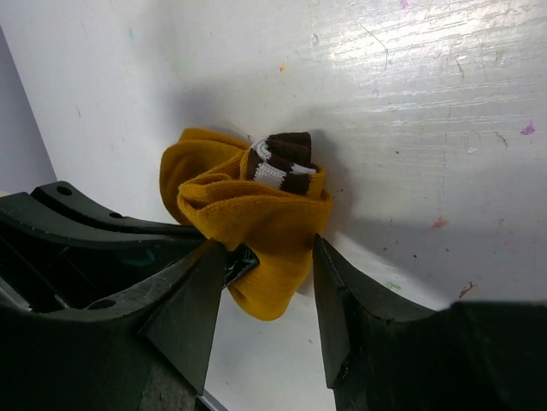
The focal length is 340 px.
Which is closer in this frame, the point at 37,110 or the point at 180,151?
the point at 180,151

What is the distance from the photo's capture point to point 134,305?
0.075m

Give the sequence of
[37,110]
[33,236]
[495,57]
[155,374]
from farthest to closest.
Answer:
[37,110] → [33,236] → [495,57] → [155,374]

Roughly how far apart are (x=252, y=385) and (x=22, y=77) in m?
0.529

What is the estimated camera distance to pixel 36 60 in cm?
40.9

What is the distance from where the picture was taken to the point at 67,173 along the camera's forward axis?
486 mm

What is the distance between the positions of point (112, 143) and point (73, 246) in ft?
0.643

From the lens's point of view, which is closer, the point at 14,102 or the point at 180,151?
the point at 180,151

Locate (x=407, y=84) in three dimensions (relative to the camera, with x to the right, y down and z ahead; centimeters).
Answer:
(4.3, -4.1, 11.4)

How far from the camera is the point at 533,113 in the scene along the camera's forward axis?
9.3 cm

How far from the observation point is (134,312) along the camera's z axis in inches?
2.67

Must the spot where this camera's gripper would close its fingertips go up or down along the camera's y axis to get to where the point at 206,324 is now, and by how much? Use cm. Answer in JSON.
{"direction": "down", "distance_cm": 2.2}

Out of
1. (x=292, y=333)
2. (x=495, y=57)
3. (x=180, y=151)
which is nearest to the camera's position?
(x=495, y=57)

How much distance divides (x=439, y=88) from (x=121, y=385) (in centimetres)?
11.7

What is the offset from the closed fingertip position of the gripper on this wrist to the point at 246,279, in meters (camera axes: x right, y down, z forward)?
(-0.011, 0.019, 0.017)

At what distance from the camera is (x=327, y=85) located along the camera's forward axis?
13.6 centimetres

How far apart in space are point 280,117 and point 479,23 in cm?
8.7

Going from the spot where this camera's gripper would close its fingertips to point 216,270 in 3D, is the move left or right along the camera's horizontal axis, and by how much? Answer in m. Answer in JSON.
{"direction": "left", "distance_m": 0.019}

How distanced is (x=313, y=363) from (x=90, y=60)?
1.011 ft

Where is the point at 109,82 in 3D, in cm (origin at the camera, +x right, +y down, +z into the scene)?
(-14.4, -10.2, 28.2)

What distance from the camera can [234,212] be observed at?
0.130 m

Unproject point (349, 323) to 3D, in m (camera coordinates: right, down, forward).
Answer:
(0.014, 0.025, 0.069)

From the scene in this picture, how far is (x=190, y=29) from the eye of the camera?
0.185 m

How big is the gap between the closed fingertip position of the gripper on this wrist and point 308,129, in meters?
0.055

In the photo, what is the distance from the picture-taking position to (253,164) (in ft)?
0.447

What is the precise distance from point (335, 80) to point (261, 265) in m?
0.087

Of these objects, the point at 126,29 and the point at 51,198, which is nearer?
the point at 51,198
